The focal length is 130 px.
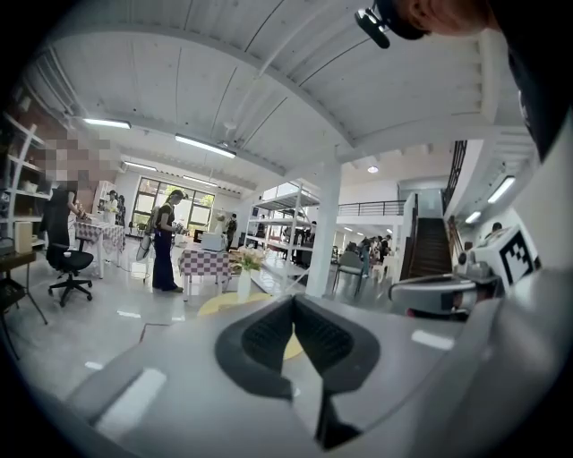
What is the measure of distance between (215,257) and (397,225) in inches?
293.82

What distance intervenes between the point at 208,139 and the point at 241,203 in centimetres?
330.2

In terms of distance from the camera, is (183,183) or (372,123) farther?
(183,183)

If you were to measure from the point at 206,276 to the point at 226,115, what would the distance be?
3.085 m

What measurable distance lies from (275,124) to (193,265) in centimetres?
245.5

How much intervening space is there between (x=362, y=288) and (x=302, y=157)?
3157mm

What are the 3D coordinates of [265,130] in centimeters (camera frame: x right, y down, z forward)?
(-42.4, -171.8, 201.9)

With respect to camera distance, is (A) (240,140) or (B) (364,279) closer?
(A) (240,140)

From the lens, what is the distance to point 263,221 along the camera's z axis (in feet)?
9.156

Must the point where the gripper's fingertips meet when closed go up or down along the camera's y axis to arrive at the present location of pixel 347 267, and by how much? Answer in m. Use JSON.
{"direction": "down", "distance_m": 0.695}

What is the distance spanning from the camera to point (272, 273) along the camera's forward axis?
3250mm

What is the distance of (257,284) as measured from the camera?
8.738 feet

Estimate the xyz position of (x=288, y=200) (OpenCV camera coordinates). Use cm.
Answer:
(-2.0, -52.3, 249.7)

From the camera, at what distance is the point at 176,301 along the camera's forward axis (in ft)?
4.571

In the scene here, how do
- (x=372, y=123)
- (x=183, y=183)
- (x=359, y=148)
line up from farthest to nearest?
(x=183, y=183) → (x=359, y=148) → (x=372, y=123)

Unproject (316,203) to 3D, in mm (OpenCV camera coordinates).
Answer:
(488, -459, 2413)

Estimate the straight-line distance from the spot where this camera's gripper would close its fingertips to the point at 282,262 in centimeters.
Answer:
269.8

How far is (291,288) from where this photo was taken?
2.315 meters

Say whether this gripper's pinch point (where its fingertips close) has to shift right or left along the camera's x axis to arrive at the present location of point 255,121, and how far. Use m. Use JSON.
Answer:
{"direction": "left", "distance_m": 0.564}

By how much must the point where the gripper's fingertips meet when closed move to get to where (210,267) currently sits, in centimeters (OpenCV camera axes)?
(-111.8, 50.3, 158.4)

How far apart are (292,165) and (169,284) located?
11.386 ft

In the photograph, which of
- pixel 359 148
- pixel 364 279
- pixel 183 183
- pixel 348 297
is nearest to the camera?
pixel 359 148

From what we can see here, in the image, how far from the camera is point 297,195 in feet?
6.653

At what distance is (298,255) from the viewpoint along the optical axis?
2.951m

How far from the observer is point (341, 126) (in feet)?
5.334

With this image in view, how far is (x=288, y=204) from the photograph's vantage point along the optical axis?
2.811m

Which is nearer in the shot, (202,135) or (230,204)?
(202,135)
